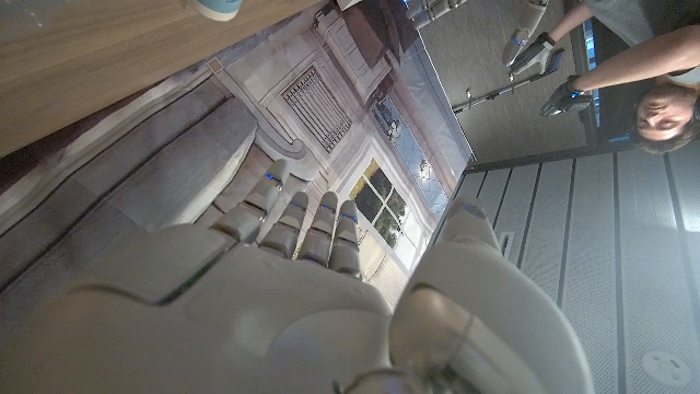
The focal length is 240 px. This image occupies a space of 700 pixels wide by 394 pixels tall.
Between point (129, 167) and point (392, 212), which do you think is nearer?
point (129, 167)

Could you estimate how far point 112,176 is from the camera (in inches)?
16.76

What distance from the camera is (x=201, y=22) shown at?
0.399 metres

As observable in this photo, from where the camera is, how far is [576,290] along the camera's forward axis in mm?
1161

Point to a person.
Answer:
(645, 76)

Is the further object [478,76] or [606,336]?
[478,76]

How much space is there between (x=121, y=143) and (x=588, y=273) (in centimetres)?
176.2

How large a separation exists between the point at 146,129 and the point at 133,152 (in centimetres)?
4.6

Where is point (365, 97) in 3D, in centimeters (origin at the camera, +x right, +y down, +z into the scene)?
(4.7, -33.9, 83.1)

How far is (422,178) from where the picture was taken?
3.265 ft

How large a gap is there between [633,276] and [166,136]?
1749mm

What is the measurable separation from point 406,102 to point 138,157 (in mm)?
840

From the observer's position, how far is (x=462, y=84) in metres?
1.653

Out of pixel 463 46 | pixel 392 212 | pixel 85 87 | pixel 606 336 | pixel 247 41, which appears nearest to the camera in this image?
pixel 85 87

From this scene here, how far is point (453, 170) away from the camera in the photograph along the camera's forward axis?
1116mm

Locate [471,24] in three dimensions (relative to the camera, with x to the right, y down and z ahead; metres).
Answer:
(0.699, -0.974, 1.417)

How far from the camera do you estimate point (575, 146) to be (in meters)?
1.562

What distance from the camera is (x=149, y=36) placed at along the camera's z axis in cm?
34.0
